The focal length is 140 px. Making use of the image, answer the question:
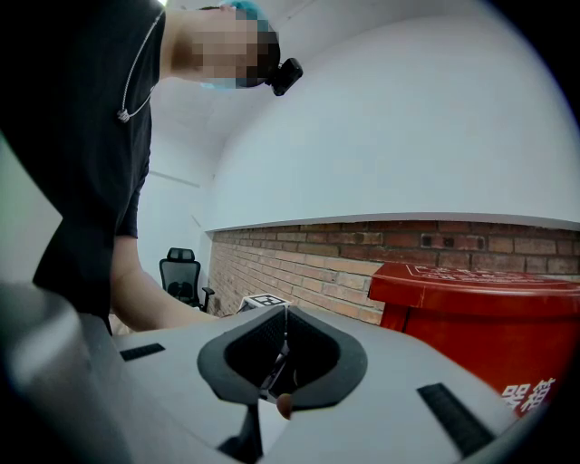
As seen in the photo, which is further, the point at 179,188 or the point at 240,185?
the point at 179,188

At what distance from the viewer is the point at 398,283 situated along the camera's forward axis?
3.89 inches

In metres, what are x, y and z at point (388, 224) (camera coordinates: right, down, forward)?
(0.365, -0.042, 0.439)

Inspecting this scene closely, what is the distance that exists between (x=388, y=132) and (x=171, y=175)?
2545mm

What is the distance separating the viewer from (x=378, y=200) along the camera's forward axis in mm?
354

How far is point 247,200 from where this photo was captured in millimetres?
944

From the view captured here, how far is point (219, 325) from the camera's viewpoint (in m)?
0.070

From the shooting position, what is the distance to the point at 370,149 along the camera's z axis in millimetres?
382

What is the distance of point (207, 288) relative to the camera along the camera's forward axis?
135.1 cm

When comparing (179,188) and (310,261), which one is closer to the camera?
(310,261)

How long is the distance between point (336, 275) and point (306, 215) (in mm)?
284

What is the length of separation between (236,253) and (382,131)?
4.381 feet

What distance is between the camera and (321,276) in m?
0.603

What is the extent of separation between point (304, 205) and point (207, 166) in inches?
89.05

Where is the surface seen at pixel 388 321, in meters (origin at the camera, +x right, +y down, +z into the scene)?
(0.097, 0.083, 0.104)

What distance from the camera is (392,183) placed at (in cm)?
32.6

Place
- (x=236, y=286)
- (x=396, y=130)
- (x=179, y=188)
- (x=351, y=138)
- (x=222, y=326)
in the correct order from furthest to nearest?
(x=179, y=188) > (x=236, y=286) > (x=351, y=138) > (x=396, y=130) > (x=222, y=326)

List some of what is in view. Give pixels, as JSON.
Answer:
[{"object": "box", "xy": [489, 318]}]
